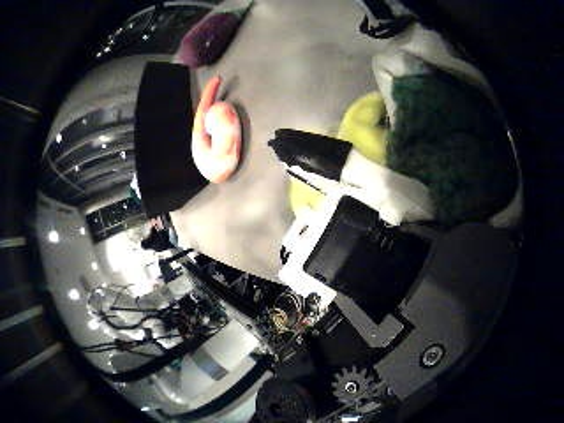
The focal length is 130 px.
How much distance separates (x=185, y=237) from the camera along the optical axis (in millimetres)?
532

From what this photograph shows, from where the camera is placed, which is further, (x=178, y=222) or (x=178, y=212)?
(x=178, y=222)

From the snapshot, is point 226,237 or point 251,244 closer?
point 251,244

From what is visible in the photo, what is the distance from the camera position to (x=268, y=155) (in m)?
0.159

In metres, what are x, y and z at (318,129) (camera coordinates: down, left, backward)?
(-0.079, -0.038, -0.118)

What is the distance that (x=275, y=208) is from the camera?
178 mm

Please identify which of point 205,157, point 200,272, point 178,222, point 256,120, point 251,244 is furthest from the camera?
point 178,222

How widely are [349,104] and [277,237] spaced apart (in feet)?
0.597

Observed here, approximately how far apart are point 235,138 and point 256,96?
0.066m

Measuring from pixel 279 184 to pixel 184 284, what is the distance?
2.307ft

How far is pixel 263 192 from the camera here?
7.16 inches

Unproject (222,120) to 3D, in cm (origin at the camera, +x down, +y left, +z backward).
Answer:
(-11.0, 7.1, -13.8)

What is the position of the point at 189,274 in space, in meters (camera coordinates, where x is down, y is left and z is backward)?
(0.308, 0.426, -0.508)

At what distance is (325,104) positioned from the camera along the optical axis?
0.345ft

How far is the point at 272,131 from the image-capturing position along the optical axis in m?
0.146

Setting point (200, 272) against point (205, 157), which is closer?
point (205, 157)

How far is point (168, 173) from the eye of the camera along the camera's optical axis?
0.614 feet

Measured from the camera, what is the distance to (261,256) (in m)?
0.228

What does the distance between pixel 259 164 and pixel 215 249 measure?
0.957 feet

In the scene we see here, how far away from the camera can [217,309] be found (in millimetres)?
406

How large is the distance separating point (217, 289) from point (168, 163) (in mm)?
383

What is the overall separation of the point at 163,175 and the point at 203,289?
45.7 cm

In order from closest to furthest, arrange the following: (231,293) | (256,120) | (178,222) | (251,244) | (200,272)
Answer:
(256,120)
(251,244)
(231,293)
(200,272)
(178,222)
